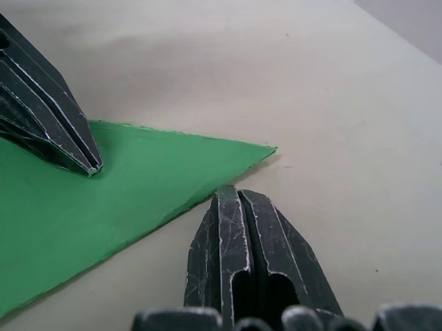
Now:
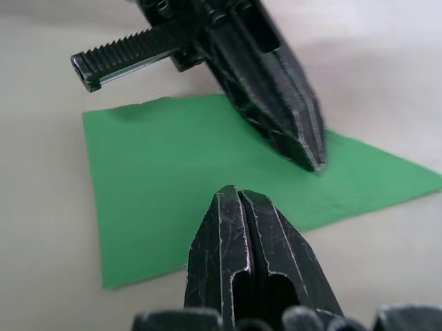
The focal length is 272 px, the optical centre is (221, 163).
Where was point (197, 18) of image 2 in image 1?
out of view
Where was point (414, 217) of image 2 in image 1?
hidden
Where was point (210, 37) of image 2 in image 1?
out of view
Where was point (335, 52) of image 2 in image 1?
[173, 53]
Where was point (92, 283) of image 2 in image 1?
out of view
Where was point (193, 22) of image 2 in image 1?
out of view
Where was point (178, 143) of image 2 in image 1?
out of view
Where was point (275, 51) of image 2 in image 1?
moved
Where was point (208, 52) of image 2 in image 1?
out of view
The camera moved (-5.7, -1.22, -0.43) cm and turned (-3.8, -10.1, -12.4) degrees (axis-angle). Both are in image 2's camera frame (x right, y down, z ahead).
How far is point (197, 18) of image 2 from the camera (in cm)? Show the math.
Match in image 1: out of view, so can't triangulate
Estimated depth ≈ 11.2 cm
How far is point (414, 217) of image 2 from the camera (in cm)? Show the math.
Match in image 1: hidden, so can't triangulate
Estimated depth ≈ 11.3 cm
